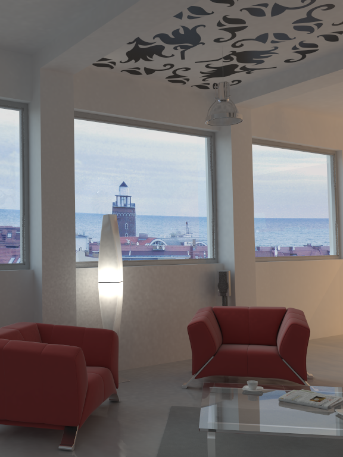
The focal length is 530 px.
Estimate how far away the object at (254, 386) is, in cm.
405.3
